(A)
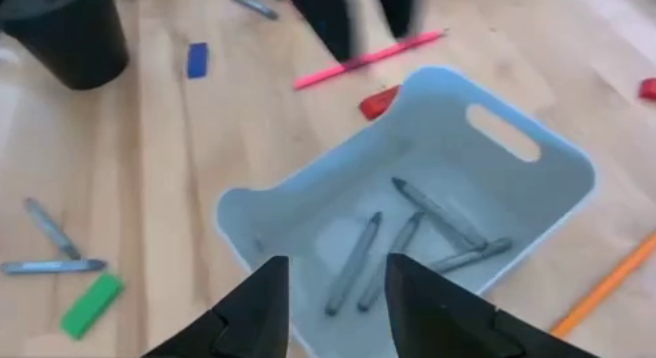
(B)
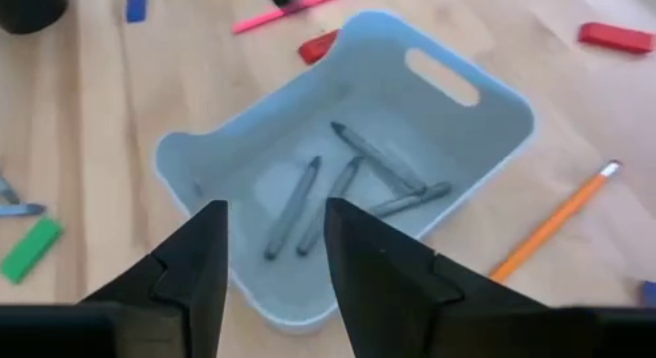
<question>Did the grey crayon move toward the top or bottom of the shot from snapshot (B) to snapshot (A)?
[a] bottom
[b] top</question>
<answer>[a]</answer>
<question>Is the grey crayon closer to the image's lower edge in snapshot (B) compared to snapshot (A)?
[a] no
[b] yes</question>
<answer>[a]</answer>
